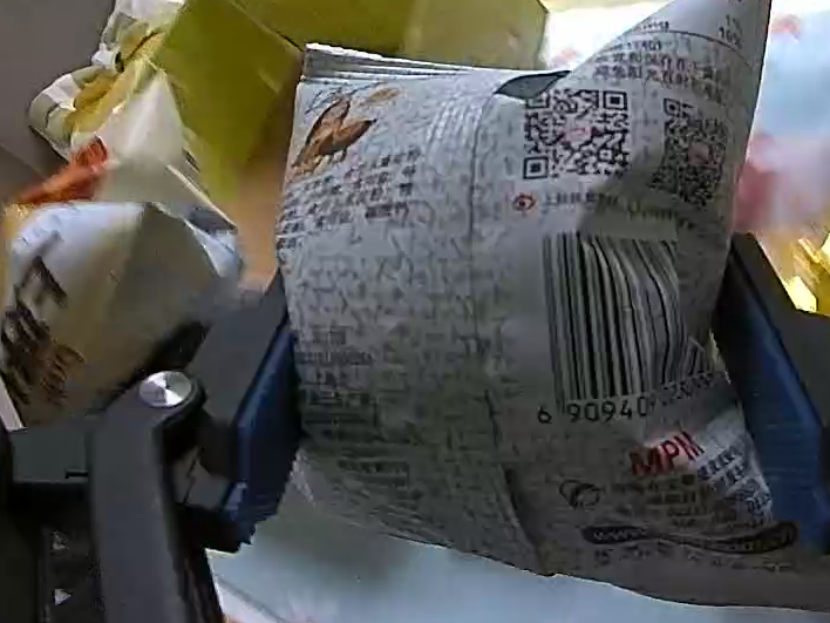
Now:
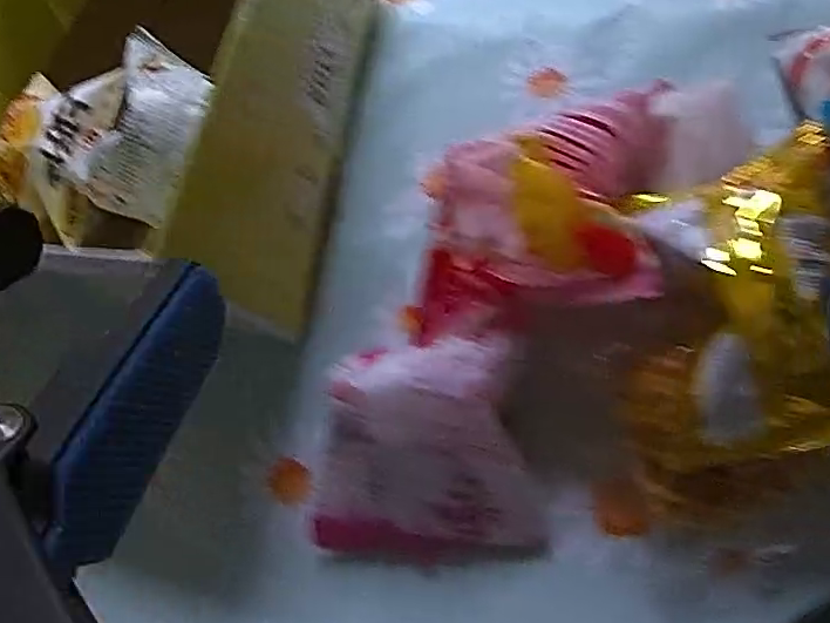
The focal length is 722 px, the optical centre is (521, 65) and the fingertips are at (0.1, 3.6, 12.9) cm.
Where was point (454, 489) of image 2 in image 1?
[564, 503]
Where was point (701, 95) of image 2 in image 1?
[808, 147]
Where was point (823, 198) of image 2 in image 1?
out of view
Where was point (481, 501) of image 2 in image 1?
[585, 514]
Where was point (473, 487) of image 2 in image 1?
[578, 502]
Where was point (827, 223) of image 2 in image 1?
out of view
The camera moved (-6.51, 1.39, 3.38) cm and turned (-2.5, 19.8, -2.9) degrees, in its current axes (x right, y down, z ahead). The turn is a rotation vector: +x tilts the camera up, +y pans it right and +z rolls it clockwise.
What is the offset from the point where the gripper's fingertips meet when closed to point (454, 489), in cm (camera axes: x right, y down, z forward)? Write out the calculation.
Match in image 1: (564, 503)
Lens distortion: too large to triangulate
Estimated depth: about 24.7 cm
Right of the camera: about -2.6 cm
Down from the camera: about 16.7 cm
From the fingertips = (right, down, depth) - fingertips = (-2.6, 16.7, 24.7) - (0.1, 3.6, 12.9) = (-2.7, 13.1, 11.8) cm
Between the fingers? no
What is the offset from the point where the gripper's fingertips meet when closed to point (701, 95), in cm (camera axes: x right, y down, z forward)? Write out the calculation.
Match in image 1: (808, 147)
Lens distortion: too large to triangulate
Estimated depth: about 32.4 cm
Right of the camera: about 8.3 cm
Down from the camera: about 1.4 cm
From the fingertips = (right, down, depth) - fingertips = (8.3, 1.4, 32.4) - (0.1, 3.6, 12.9) = (8.2, -2.2, 19.5) cm
Between the fingers? no
